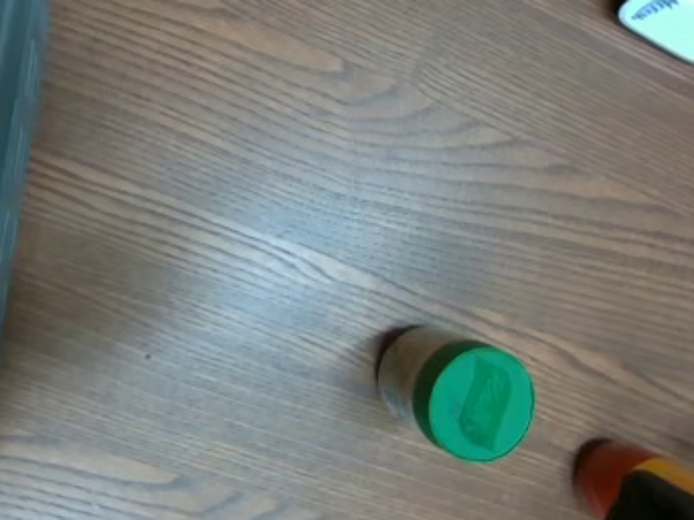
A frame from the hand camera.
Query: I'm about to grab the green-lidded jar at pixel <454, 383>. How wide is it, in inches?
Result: 2.3 inches.
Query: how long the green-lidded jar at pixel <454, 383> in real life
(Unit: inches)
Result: 4.0 inches.
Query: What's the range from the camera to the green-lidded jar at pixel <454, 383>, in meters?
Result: 0.360 meters.
